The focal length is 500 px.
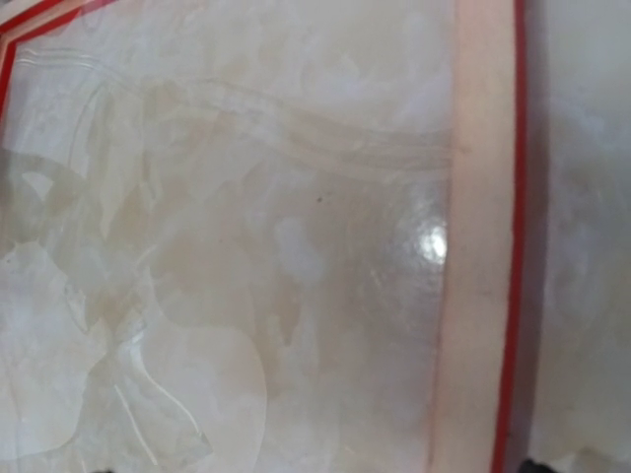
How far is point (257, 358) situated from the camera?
16.6 centimetres

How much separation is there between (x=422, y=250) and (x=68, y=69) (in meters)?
0.228

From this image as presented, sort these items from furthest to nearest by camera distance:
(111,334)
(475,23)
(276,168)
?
(111,334)
(276,168)
(475,23)

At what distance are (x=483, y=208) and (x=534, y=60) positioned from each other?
50 mm

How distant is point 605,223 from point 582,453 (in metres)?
0.059

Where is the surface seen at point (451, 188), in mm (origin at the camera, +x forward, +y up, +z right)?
(140, 14, 40)

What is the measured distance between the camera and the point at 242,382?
0.552 ft

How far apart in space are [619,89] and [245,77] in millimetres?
130

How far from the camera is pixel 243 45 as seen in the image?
19.1cm

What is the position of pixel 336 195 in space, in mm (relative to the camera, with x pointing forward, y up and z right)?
(160, 13, 8)

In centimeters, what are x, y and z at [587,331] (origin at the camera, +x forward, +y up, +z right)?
(11.6, -2.4, 7.0)

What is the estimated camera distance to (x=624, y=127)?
0.118 meters

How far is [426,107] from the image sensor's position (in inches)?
5.82

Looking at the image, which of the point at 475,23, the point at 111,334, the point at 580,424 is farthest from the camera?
the point at 111,334

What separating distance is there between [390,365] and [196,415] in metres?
0.079

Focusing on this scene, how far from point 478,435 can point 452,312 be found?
0.032 metres

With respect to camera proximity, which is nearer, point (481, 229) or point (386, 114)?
point (481, 229)

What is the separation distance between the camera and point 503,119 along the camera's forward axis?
122mm

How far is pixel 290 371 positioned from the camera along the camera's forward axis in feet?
0.522

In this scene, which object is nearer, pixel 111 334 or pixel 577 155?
pixel 577 155

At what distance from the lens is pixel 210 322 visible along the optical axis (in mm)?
179

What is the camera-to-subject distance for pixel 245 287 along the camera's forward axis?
0.567ft

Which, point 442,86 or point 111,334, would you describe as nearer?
point 442,86
